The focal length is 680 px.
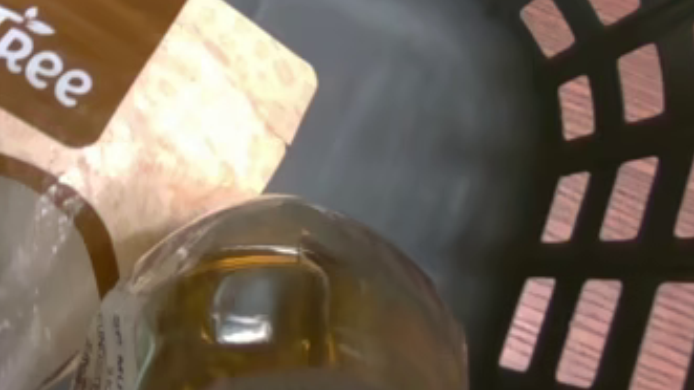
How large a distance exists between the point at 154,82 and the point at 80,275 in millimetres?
50

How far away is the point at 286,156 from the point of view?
0.640 feet

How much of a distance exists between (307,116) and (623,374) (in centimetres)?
10.5

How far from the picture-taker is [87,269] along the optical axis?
0.15m

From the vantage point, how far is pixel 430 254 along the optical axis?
0.677ft

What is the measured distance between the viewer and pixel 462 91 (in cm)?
21.2

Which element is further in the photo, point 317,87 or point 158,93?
point 317,87

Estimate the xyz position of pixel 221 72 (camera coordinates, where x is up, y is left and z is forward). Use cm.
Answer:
(3.2, 3.3, 17.6)

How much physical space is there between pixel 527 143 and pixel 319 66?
6.6cm

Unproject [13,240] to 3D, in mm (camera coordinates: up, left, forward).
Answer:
(-10, 73, 141)

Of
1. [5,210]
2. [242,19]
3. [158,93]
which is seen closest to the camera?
[5,210]

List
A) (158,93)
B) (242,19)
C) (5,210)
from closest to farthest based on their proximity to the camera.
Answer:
(5,210) < (158,93) < (242,19)

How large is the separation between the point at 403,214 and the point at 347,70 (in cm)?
4.6

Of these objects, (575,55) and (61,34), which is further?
(575,55)

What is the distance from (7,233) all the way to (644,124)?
0.498ft

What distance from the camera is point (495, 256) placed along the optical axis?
205 millimetres

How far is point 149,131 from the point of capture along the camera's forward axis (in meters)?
0.16

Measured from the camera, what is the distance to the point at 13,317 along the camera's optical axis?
0.463 ft

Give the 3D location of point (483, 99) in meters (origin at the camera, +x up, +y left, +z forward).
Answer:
(0.029, -0.040, 0.212)

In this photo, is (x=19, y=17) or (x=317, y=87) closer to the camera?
(x=19, y=17)

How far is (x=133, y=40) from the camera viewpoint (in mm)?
164

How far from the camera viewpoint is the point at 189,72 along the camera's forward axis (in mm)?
170

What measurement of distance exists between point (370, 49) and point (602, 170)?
7.3 centimetres
